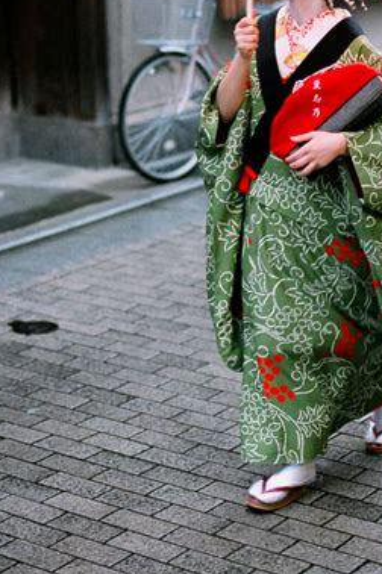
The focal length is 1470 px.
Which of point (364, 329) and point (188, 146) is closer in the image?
point (364, 329)

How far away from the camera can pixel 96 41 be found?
34.1ft

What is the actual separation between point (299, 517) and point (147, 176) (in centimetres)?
509

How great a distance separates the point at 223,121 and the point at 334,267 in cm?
69

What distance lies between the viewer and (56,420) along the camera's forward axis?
6.45 metres

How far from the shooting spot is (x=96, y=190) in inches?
402

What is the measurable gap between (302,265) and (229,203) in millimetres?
394

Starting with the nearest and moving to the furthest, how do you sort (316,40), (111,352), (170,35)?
1. (316,40)
2. (111,352)
3. (170,35)

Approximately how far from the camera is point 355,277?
18.0ft

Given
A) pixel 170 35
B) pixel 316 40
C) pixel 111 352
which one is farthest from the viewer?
pixel 170 35

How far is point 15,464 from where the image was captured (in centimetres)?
603

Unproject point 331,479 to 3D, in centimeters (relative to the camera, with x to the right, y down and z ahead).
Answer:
(55, 76, 583)

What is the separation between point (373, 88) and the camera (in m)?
5.24

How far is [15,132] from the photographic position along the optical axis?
1107 cm

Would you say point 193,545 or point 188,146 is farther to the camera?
point 188,146

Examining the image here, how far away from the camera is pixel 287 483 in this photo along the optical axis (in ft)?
18.2

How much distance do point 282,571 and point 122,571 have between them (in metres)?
0.55

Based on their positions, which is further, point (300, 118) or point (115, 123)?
point (115, 123)

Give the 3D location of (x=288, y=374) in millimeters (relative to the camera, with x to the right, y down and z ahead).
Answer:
(360, 323, 5434)

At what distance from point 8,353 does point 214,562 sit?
2.39 meters

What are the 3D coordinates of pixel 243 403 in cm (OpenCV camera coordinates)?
(20, 44, 556)

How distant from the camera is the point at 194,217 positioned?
9.68m

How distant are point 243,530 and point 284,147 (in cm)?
140
